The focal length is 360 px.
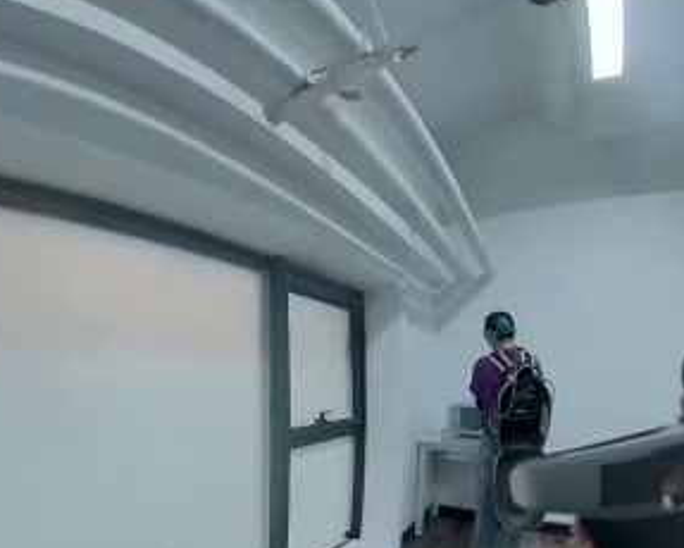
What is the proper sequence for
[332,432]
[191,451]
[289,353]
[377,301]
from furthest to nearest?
1. [377,301]
2. [332,432]
3. [289,353]
4. [191,451]

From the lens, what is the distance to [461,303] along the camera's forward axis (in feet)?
10.717

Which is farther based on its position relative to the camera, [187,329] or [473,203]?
[473,203]

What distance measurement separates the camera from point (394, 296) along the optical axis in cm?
252.4

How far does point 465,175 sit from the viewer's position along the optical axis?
11.480ft

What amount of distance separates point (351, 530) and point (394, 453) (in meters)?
0.624

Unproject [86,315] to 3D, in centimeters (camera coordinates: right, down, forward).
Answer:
(-78.7, 9.1, 94.7)

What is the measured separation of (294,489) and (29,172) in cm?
183.0

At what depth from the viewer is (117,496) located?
85.1cm

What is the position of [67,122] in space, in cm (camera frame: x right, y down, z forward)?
(-62.2, -43.1, 73.9)

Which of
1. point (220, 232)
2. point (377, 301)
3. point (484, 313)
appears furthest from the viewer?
point (484, 313)

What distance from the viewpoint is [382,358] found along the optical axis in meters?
2.437

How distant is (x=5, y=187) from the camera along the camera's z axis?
77.8 cm

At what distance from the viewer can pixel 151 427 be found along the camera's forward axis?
104.4 cm

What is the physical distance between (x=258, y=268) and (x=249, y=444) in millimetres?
845

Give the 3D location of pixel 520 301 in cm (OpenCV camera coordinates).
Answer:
(143.4, 15.9, 304.2)

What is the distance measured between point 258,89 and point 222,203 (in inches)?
15.51

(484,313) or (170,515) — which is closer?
(170,515)

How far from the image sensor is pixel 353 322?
2.490 meters

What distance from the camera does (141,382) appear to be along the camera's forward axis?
3.484 ft

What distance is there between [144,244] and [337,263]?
104.5 centimetres

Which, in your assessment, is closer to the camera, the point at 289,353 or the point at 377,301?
the point at 289,353

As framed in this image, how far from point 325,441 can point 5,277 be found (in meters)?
1.832
